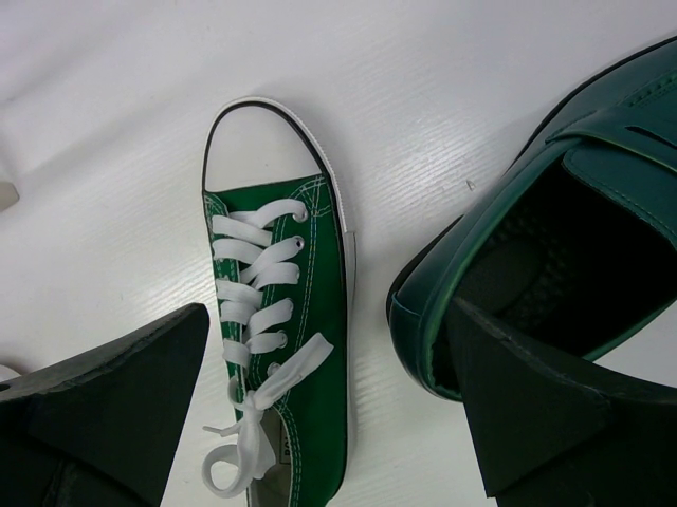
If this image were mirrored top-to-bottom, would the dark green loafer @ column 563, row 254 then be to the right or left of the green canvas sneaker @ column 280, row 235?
Right.
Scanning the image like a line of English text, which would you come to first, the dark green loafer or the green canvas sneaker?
The green canvas sneaker.
